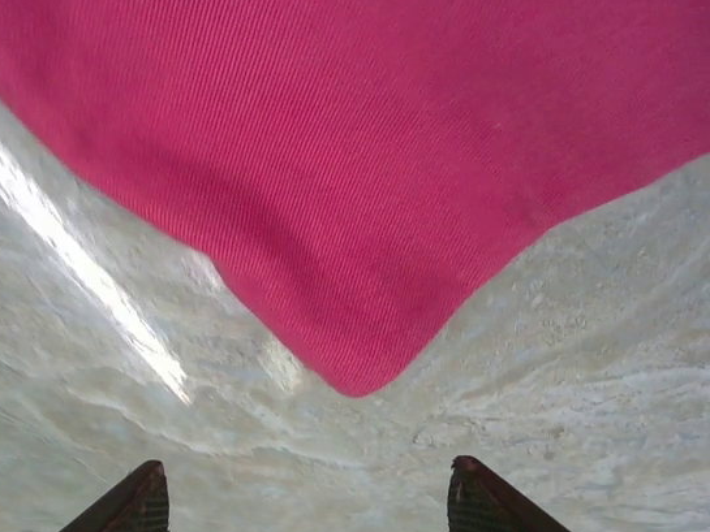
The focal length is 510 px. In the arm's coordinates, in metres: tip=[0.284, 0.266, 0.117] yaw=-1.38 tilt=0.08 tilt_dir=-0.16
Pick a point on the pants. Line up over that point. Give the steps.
Pants: at (370, 181)
Going straight down, the gripper lands at: (298, 304)
Offset right in the image ≈ 0.024 m
Offset up in the image ≈ 0.041 m
Image right, in the arm's axes = (cos(yaw), sin(yaw)) = (cos(-1.38), sin(-1.38)) = (0.190, -0.982)
Image up, in the arm's axes = (-sin(yaw), cos(yaw)) = (0.982, 0.190)
Move = offset right · image right + offset up · image up = 0.024 · (0.190, -0.982) + 0.041 · (0.982, 0.190) = (0.045, -0.016) m
Target = tip + move = (0.284, 0.266) + (0.045, -0.016) = (0.329, 0.250) m
Distance to move = √(0.045² + (-0.016)²) = 0.048 m
Lined up before moving (within 0.02 m)? 0.048 ≥ 0.02, so no
